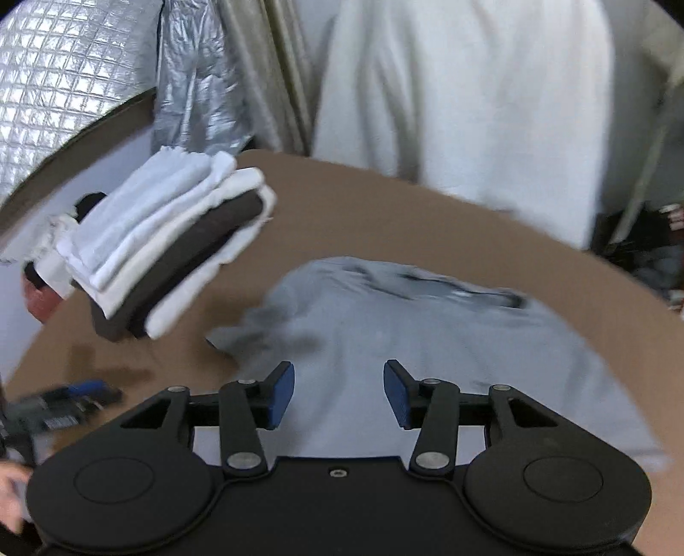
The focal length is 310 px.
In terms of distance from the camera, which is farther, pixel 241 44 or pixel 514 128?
pixel 241 44

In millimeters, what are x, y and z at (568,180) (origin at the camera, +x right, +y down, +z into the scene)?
(536, -282, 567)

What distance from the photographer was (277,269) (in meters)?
0.565

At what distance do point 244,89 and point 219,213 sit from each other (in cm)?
90.0

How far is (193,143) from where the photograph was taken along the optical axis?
3.627 feet

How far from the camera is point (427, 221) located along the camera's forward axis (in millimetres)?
584

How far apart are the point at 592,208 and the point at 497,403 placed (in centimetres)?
78.9

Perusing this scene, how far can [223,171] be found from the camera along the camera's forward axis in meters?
0.524

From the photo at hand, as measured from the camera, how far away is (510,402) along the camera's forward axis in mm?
83

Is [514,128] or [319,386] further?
[514,128]

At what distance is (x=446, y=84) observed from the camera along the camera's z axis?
0.589 meters

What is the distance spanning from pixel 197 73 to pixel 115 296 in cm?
102.6

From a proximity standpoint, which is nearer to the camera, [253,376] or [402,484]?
[402,484]

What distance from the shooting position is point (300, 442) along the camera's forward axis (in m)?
0.366

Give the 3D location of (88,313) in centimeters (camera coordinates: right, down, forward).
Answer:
(-60.3, 2.7, 61.5)

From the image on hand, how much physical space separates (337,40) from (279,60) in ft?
1.673

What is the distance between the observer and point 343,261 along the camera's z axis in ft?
1.706
